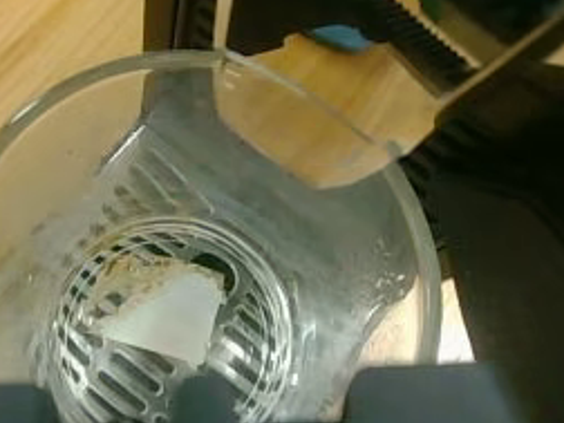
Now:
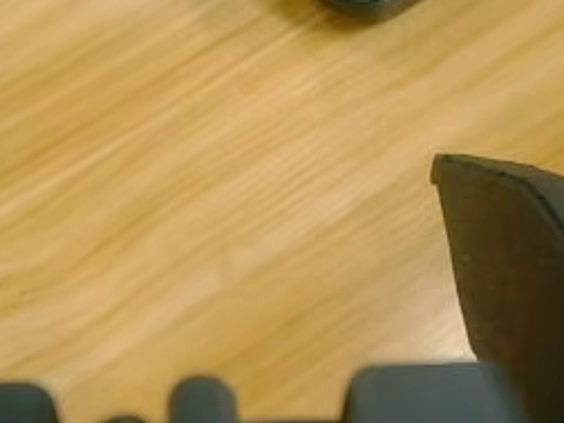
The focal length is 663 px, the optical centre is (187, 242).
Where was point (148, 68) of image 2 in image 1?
out of view
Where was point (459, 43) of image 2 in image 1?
out of view
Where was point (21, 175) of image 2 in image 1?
out of view
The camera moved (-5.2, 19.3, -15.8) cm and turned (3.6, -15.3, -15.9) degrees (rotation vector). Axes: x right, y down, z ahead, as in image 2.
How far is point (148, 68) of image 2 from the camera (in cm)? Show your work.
Match in image 1: out of view, so can't triangulate
Depth ≈ 33.8 cm
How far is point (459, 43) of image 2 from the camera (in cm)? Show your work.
Match in image 1: out of view, so can't triangulate
Depth ≈ 33.0 cm
